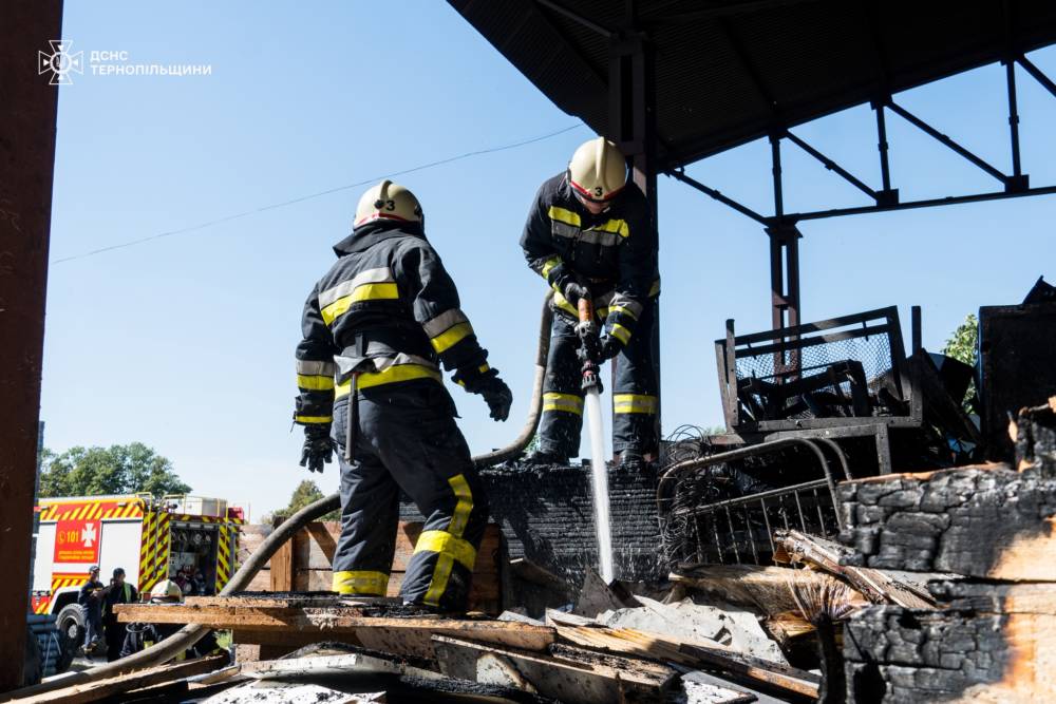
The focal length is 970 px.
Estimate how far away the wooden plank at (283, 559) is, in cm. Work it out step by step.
Edge pixels: (290, 537), (288, 591)
True span ≈ 30.0 cm
Span in the image = √((290 - 288)² + (591 - 537)²) = 54 px
Depth = focal length · true span / span in the image = 970 · 30.0 / 54 = 538.9 cm
